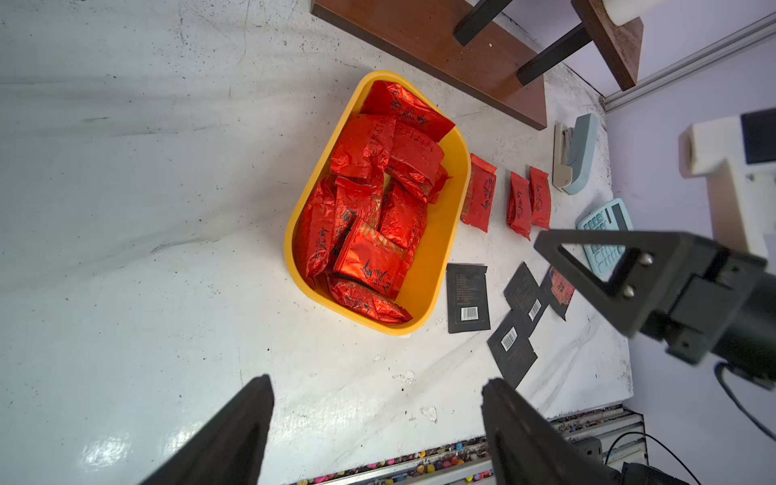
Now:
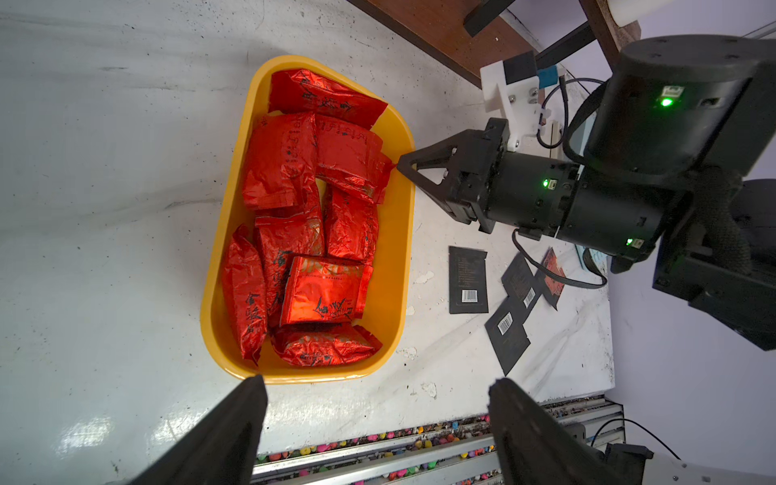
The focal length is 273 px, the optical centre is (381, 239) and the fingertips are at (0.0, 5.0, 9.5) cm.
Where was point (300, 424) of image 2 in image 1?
[295, 457]
